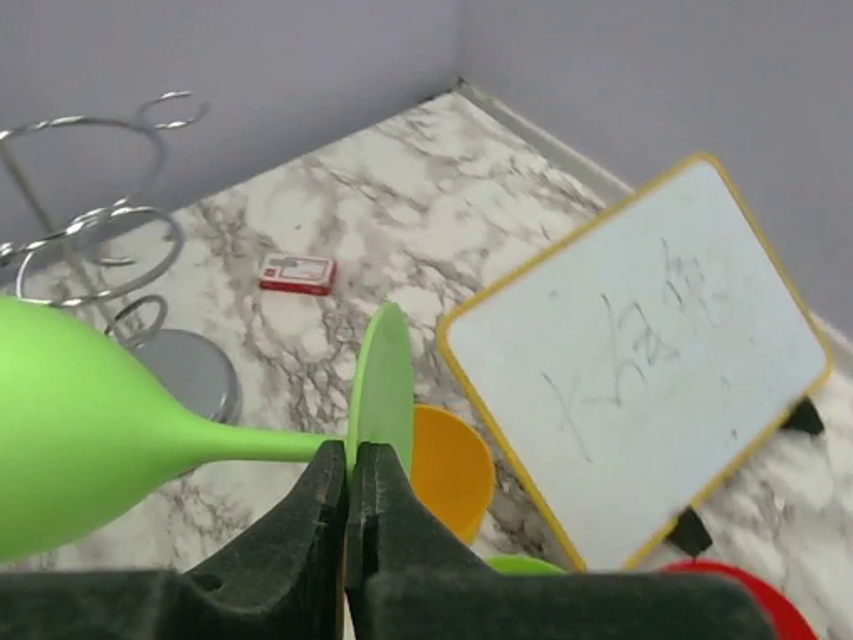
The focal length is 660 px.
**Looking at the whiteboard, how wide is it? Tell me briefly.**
The physical width of the whiteboard comes out to 20.8 cm.

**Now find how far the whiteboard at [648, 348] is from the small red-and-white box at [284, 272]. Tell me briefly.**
The distance from the small red-and-white box at [284, 272] to the whiteboard at [648, 348] is 33.9 cm.

